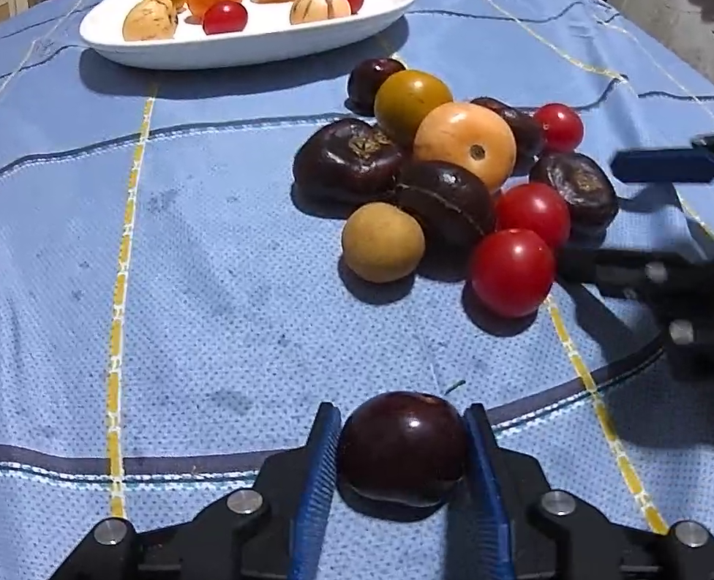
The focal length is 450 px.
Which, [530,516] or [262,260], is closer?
[530,516]

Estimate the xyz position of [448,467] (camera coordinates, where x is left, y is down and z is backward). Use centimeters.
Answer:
(-2.2, 4.4, -10.3)

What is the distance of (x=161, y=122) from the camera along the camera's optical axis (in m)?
0.215

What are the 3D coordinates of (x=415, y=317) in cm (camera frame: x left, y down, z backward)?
(-2.0, 0.9, -15.3)

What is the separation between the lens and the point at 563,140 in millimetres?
208

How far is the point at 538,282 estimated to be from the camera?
13.9 cm

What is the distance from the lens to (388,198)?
0.177 meters

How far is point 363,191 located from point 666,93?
1.065 ft

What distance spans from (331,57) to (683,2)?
1601 mm

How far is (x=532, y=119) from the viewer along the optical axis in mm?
200

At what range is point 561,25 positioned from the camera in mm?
354

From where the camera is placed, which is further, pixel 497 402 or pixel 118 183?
pixel 118 183

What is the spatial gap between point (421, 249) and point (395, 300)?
2.1 cm

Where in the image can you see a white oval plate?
(384,6)

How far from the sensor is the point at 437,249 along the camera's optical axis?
0.153m

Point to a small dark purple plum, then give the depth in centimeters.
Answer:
(404, 449), 10.2 centimeters

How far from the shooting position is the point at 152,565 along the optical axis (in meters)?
0.063

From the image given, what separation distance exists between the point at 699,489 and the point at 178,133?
27.6 cm

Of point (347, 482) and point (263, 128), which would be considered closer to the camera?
point (347, 482)

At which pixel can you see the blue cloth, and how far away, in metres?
(39, 265), 0.157 metres
